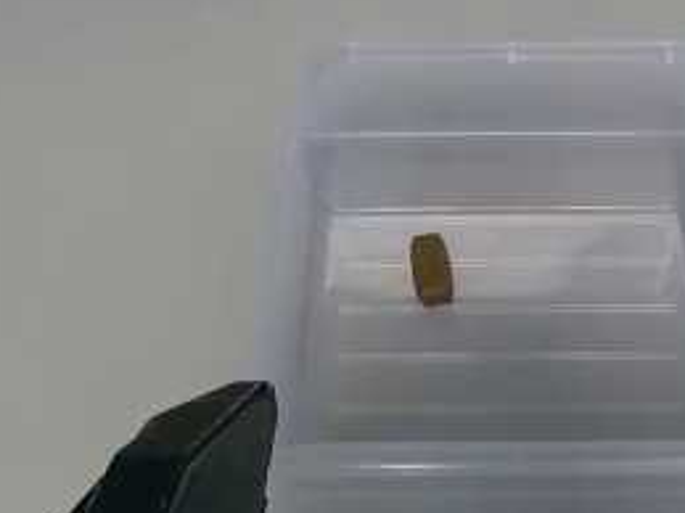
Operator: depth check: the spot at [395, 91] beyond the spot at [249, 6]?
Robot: no
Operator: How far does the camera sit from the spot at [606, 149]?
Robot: about 26.0 centimetres
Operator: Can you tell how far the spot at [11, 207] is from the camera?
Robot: about 28.6 centimetres
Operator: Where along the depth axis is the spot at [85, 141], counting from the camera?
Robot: about 29.8 centimetres
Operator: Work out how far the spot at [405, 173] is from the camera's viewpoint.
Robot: about 26.9 centimetres
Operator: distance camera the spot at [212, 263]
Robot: about 26.6 centimetres
